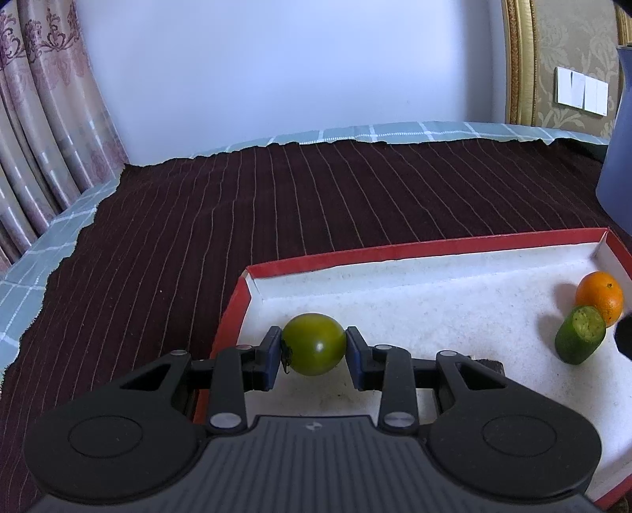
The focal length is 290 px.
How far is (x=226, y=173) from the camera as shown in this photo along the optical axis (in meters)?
0.41

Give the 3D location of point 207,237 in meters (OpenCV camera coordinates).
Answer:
(-0.114, -0.027, 0.300)

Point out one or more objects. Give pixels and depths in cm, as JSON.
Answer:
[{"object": "tabletop", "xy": [277, 205], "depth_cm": 32.3}, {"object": "green tomato", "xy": [313, 344], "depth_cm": 12.9}, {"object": "red-rimmed tray", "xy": [415, 247], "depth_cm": 18.9}]

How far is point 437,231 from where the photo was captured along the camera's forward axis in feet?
0.81

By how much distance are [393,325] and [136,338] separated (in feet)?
0.68

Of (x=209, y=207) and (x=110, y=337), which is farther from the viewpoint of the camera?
(x=209, y=207)

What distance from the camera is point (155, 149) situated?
0.86m

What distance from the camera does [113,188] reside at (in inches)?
21.40

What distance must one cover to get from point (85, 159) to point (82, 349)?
0.92 meters

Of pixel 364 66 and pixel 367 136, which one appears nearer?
pixel 367 136

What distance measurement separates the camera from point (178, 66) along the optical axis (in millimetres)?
652

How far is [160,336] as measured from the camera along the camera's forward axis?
0.696ft

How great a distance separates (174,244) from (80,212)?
1.303 feet

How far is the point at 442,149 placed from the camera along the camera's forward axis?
36.4cm

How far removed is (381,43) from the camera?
54.8cm

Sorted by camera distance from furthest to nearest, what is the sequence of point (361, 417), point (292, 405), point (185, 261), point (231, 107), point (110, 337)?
point (231, 107) → point (185, 261) → point (110, 337) → point (292, 405) → point (361, 417)

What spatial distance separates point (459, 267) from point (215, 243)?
0.23 metres

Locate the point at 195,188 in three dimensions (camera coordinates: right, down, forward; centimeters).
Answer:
(-17.4, -10.8, 40.0)
